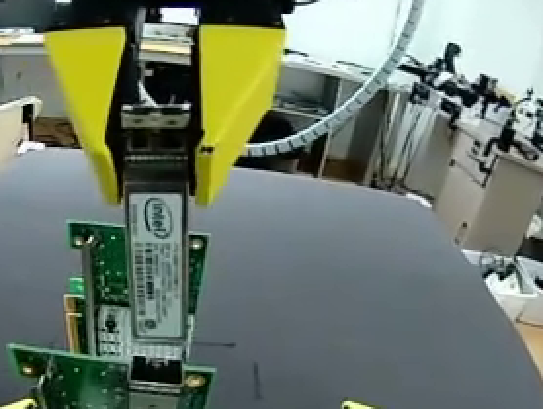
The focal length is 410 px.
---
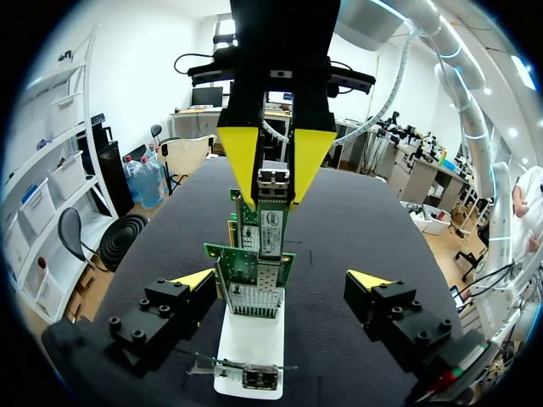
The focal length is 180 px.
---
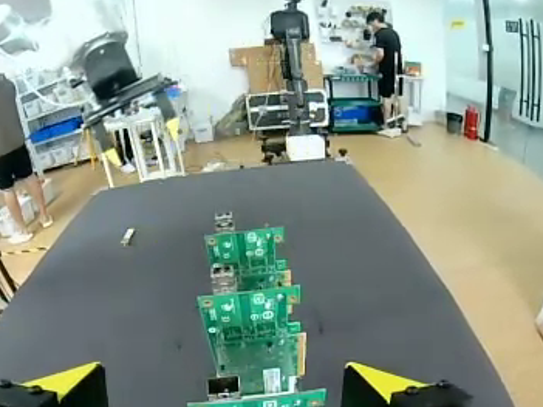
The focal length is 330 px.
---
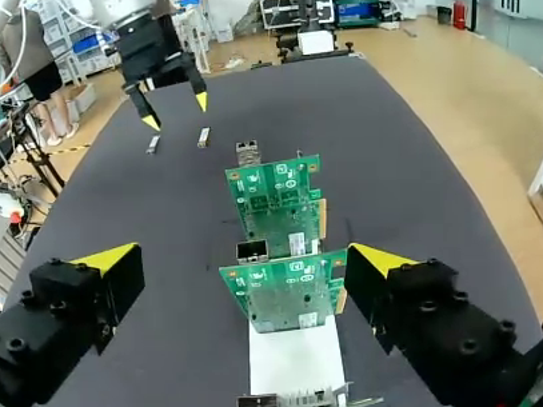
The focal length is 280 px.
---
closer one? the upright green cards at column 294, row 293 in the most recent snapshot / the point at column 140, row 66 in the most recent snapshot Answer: The upright green cards at column 294, row 293 in the most recent snapshot.
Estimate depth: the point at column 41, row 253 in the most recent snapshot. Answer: 339 millimeters.
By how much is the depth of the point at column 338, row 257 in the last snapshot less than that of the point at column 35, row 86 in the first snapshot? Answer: 2462 millimeters.
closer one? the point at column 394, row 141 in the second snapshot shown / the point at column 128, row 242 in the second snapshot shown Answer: The point at column 128, row 242 in the second snapshot shown.
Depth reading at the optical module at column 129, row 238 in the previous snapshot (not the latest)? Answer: 554 millimeters.
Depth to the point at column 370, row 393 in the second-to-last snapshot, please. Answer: 84 millimeters.
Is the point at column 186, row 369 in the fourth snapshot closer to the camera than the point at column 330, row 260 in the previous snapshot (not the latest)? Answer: Yes.
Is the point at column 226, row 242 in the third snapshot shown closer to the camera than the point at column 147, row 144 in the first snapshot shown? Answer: No.
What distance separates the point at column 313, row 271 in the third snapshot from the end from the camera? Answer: 285 millimeters.
